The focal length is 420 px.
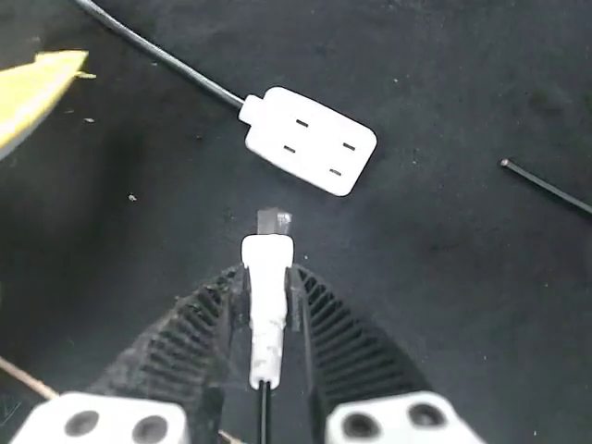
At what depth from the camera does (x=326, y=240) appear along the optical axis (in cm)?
20.8

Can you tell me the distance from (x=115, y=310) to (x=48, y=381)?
6.4 centimetres

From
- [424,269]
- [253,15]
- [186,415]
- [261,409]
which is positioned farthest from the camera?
[424,269]

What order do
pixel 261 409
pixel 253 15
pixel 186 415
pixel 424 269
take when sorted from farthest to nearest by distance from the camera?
pixel 424 269
pixel 253 15
pixel 261 409
pixel 186 415

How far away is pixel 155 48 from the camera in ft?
0.59

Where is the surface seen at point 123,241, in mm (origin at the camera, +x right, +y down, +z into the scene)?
(-83, 13, 209)

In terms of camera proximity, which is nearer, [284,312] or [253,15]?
[284,312]

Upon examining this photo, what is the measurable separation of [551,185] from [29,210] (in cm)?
25.0

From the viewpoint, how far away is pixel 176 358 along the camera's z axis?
3.54 inches

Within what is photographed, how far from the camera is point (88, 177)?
19.9 cm

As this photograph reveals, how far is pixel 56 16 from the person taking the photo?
6.92 inches

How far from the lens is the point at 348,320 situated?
103mm

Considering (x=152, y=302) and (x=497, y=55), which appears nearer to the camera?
(x=497, y=55)

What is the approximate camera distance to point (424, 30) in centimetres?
17.7

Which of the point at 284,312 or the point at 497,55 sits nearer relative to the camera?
the point at 284,312

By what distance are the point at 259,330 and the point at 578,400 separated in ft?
0.73

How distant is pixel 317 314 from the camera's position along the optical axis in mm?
106

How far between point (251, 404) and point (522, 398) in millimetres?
154

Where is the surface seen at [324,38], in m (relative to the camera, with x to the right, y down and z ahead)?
(0.014, -0.075, 0.178)

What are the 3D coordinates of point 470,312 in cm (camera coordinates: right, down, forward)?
(9.4, 5.0, 22.0)

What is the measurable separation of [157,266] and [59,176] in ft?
0.20

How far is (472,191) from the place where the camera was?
0.653 ft

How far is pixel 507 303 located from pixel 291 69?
0.16 meters
